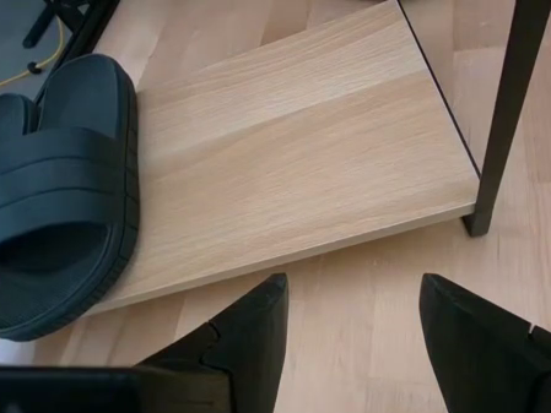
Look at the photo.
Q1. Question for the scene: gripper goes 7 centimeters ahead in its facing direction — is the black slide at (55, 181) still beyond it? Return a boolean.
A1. true

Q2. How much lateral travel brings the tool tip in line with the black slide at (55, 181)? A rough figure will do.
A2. Estimate: 0.17 meters left.

